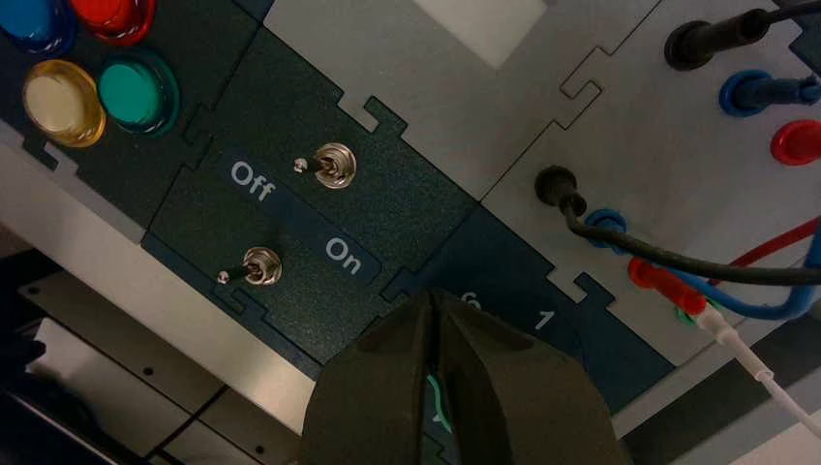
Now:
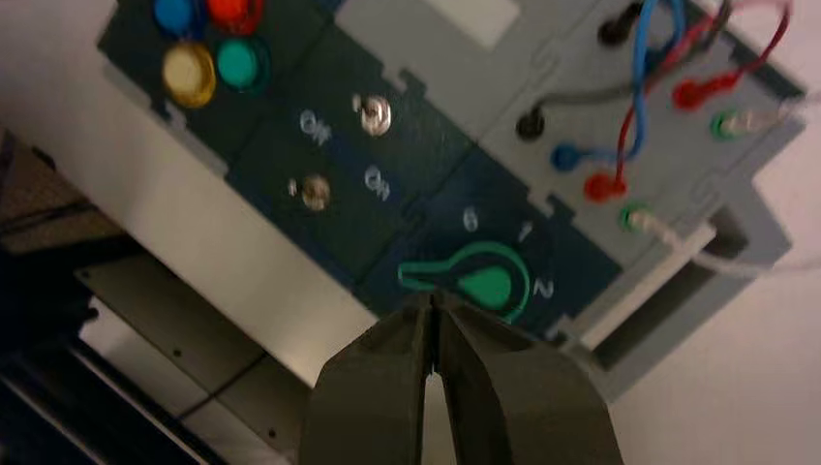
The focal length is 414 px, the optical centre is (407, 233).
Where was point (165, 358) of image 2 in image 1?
[134, 378]
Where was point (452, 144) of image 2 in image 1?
[445, 205]
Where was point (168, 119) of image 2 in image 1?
[50, 163]
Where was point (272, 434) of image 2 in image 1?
[260, 450]
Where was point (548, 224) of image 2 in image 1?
[577, 309]
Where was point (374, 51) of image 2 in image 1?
[326, 71]
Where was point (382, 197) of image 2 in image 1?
[351, 269]
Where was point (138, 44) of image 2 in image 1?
out of view
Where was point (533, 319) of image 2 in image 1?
hidden
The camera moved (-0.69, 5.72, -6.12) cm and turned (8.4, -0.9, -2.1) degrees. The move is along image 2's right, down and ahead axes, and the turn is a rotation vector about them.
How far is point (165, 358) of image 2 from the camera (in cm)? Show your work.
In image 1: (134, 378)
Lens distortion: small
With the camera's turn undone = (134, 378) rotated by (-8.4, 0.9, 2.1) degrees = (120, 437)
Shift in y = 437 - 358 = 79 px
Pixels from centre = 437 - 233 = 204 px
Depth = (focal length * move down - pixels from centre * move ahead) / shift = (414 * 5.72 - 204 * (-6.12)) / 79 = (2368.08 - (-1248.48)) / 79 = 3616.56 / 79 = 45.8 cm
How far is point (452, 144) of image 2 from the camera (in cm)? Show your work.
In image 1: (445, 205)
Lens distortion: small
With the camera's turn undone = (445, 205) rotated by (-8.4, 0.9, 2.1) degrees = (452, 267)
Shift in y = 267 - 144 = 123 px
Pixels from centre = 267 - 233 = 34 px
Depth = (focal length * move down - pixels from centre * move ahead) / shift = (414 * 5.72 - 34 * (-6.12)) / 123 = (2368.08 - (-208.08)) / 123 = 2576.16 / 123 = 20.9 cm
